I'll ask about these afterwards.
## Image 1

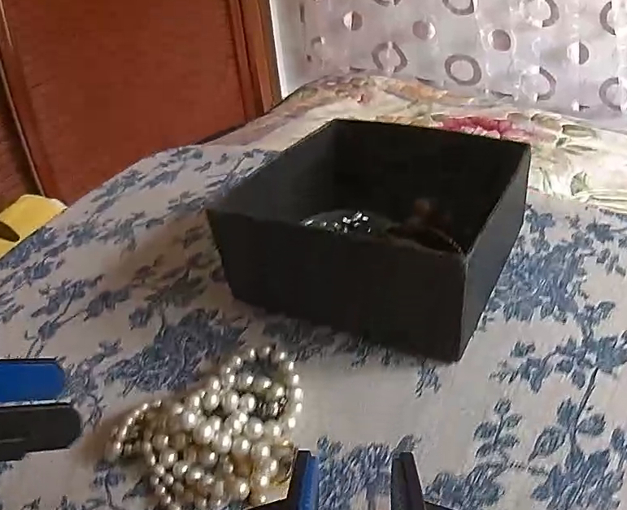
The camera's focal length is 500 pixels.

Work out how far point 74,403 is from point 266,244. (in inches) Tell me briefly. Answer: Straight line: 4.9 inches.
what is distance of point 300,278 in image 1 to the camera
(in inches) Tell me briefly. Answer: Somewhere near 9.0 inches.
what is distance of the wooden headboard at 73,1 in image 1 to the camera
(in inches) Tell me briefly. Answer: Roughly 33.9 inches from the viewpoint.
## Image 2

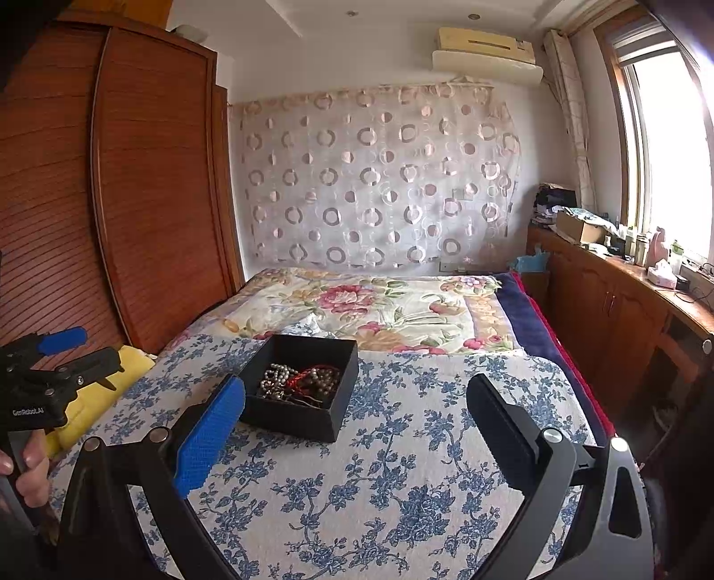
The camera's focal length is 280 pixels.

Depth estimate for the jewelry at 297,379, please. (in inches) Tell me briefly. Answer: Depth: 13.0 inches.
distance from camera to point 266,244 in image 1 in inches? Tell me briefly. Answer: It's about 9.0 inches away.
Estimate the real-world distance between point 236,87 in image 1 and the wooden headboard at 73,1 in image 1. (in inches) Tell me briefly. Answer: I get 23.4 inches.
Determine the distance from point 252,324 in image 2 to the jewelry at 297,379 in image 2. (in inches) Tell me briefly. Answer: Roughly 31.9 inches in a straight line.
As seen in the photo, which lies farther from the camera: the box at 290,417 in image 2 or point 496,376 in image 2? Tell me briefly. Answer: Point 496,376 in image 2 sits farther back.
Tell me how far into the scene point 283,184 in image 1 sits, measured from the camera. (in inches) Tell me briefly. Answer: The depth is 11.3 inches.
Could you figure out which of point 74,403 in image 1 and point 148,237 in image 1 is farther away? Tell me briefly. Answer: I think point 148,237 in image 1.
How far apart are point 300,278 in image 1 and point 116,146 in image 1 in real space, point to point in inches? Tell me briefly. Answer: ~38.7 inches
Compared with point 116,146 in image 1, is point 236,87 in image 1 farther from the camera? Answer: yes
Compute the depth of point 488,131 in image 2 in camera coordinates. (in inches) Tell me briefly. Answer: Somewhere near 63.6 inches.
